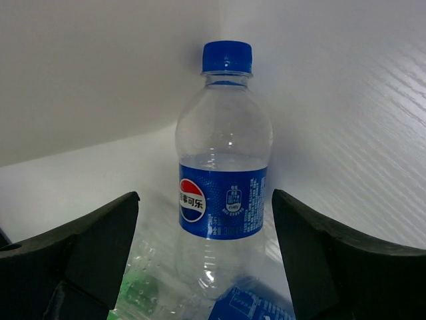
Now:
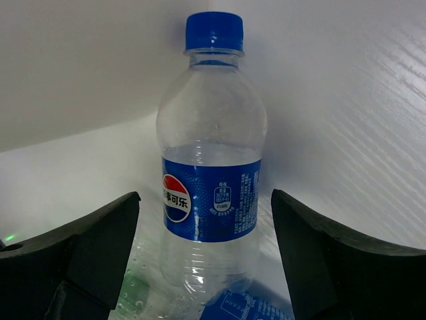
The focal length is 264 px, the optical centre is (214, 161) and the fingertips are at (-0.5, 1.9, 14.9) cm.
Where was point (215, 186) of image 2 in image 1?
[227, 189]
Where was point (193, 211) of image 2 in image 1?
[207, 211]
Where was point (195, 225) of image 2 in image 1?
[209, 223]
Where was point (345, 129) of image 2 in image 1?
[341, 141]
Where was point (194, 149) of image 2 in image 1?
[208, 156]
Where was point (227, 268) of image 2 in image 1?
[236, 264]
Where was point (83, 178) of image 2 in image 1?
[100, 185]
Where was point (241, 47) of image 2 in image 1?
[250, 70]
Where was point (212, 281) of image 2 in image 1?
[222, 276]
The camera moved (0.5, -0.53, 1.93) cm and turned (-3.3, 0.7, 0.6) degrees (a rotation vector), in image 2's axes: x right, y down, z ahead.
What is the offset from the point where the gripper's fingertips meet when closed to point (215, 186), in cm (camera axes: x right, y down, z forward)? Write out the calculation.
Match in image 1: (227, 189)
Lens distortion: small
Without the rotation = (227, 189) rotated by (3.3, -0.7, -0.6) degrees = (224, 174)
Parallax in y = 174 - 186 = -12 px
Pixels from centre = 174 - 161 = 13 px
Depth = (focal length · move down - pixels from centre · move ahead) / parallax = (264 · (-0.53) - 13 · 1.93) / (-12) = (-139.92 - 25.09) / (-12) = -165.01 / (-12) = 13.8 cm
Right of the camera = (x - centre x) · depth / focal length = (215 - 214) · 13.8 / 264 = 0.1 cm
Down from the camera = (y - centre y) · depth / focal length = (186 - 161) · 13.8 / 264 = 1.3 cm
From the fingertips = (right, down, depth) - fingertips = (0.1, 1.3, 13.8) - (-0.5, 1.9, 14.9) = (0.6, -0.6, -1.1) cm
Would closing now pinch that exact spot? maybe
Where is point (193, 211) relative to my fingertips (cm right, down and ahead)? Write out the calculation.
Match in image 1: (207, 211)
Lens distortion: small
Without the rotation = (207, 211) rotated by (3.3, -0.7, -0.6) degrees = (204, 196)
Parallax in y = 196 - 211 = -15 px
Pixels from centre = 196 - 161 = 35 px
Depth = (focal length · move down - pixels from centre · move ahead) / parallax = (264 · (-0.53) - 35 · 1.93) / (-15) = (-139.92 - 67.55) / (-15) = -207.47 / (-15) = 13.8 cm
Right of the camera = (x - centre x) · depth / focal length = (193 - 214) · 13.8 / 264 = -1.1 cm
Down from the camera = (y - centre y) · depth / focal length = (211 - 161) · 13.8 / 264 = 2.6 cm
From the fingertips = (right, down, depth) - fingertips = (-1.1, 2.6, 13.8) - (-0.5, 1.9, 14.9) = (-0.6, 0.7, -1.1) cm
Would closing now pinch that exact spot? yes
